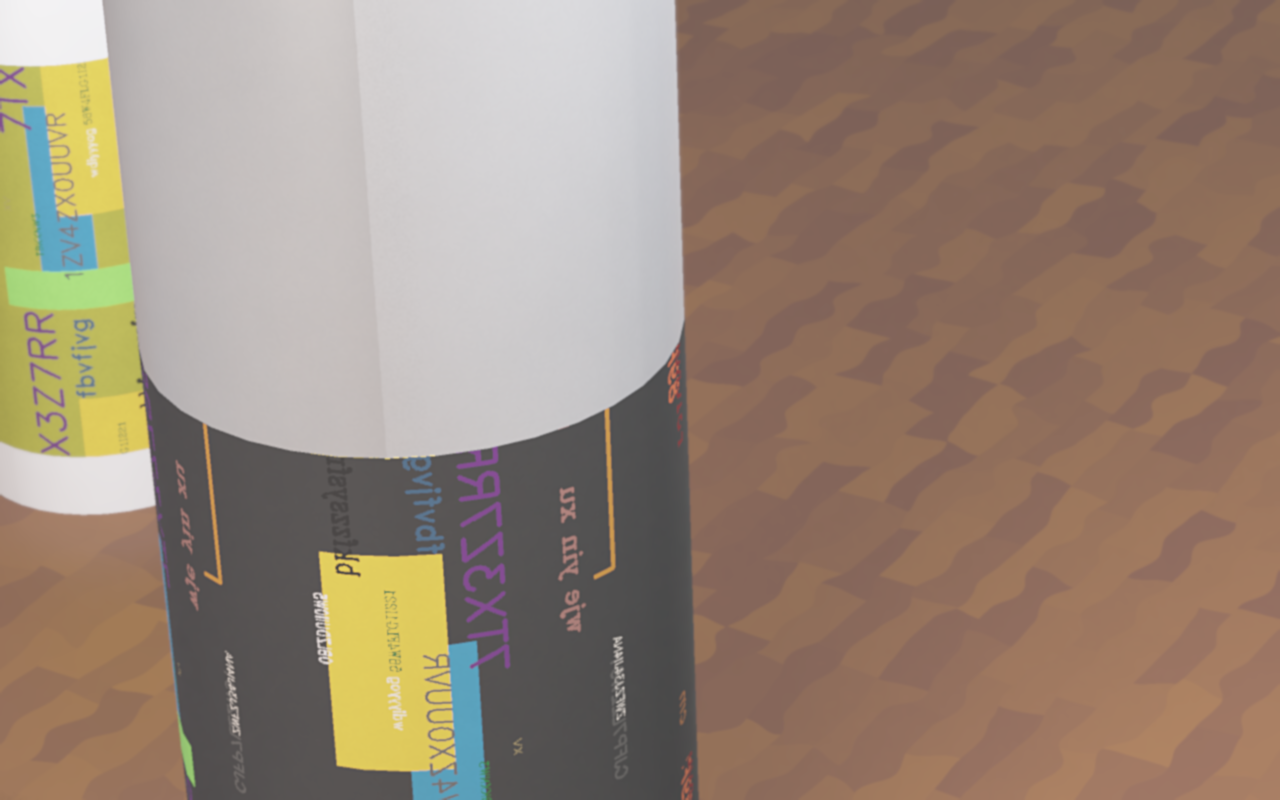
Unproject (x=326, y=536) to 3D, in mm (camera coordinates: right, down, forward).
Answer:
(-48, 21, 594)

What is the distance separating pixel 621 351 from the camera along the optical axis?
1.953ft

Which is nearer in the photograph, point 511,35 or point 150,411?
point 511,35

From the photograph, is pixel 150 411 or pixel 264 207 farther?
pixel 150 411

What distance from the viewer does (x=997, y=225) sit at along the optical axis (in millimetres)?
994

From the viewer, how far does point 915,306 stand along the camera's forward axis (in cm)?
95.6

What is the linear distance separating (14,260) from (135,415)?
0.151 feet

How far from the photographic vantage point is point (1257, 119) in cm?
104.5

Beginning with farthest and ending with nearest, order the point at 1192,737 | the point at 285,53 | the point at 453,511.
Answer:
1. the point at 1192,737
2. the point at 453,511
3. the point at 285,53

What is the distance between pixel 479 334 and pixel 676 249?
0.045 metres

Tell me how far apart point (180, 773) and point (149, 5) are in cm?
26.0

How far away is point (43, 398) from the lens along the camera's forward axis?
867mm

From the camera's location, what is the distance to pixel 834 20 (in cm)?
111.3

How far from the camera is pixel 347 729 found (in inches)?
24.05

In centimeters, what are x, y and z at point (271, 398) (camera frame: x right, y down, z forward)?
(-5.6, 0.0, 58.5)

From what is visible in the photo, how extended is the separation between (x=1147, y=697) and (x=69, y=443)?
0.250 m

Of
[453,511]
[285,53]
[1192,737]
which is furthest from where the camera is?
[1192,737]

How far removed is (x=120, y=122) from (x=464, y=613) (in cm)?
9.2

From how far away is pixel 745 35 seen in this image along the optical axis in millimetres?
1106

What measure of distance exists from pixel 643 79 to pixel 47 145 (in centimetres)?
28.5

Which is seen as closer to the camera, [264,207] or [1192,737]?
[264,207]

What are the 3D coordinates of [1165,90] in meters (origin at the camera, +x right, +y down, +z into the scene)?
(0.145, -0.085, 1.064)

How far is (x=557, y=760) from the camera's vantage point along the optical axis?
0.619 metres
